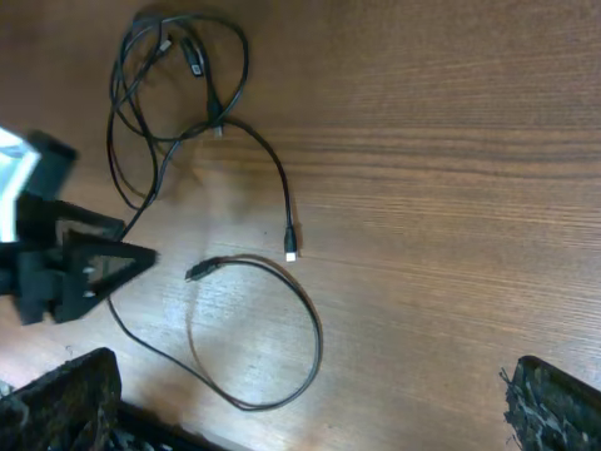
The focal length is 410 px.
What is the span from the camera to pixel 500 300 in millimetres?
267

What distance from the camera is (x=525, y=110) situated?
0.235 m

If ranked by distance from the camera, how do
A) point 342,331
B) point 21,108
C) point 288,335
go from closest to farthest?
1. point 342,331
2. point 288,335
3. point 21,108

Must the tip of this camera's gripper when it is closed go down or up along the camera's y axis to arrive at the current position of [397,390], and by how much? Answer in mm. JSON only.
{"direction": "down", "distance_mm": 99}

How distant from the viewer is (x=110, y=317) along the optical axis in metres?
0.529

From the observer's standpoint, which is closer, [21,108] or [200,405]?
[200,405]

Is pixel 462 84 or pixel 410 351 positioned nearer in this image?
pixel 462 84

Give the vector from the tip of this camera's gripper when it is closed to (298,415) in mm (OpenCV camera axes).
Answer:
(-6, 149, 297)

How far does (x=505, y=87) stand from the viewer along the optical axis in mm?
238

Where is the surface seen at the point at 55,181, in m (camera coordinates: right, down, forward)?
(-0.180, -0.033, 0.306)

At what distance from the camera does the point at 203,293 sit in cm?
42.4

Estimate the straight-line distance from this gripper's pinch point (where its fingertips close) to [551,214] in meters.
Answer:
0.212

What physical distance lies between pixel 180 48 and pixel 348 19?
16.5cm

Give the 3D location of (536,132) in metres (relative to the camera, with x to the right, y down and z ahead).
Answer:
(0.141, -0.056, 0.235)

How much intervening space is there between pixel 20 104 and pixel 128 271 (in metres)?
0.339

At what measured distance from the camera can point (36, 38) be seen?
1.565 ft

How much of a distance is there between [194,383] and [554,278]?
1.265ft

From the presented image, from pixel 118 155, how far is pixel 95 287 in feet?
0.589

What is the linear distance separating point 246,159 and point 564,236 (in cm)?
24.6

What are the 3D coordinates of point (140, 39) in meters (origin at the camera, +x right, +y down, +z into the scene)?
(-0.151, -0.176, 0.390)

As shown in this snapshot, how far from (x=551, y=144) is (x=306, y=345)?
0.251m

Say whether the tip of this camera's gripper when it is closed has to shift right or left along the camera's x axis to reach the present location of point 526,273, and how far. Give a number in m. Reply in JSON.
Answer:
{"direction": "right", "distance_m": 0.142}

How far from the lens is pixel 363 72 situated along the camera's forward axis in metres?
0.283

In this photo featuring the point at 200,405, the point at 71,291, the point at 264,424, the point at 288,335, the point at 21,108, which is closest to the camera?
the point at 71,291

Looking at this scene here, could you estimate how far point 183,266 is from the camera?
43.1 cm

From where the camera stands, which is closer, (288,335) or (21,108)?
(288,335)

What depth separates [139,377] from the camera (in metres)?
0.526
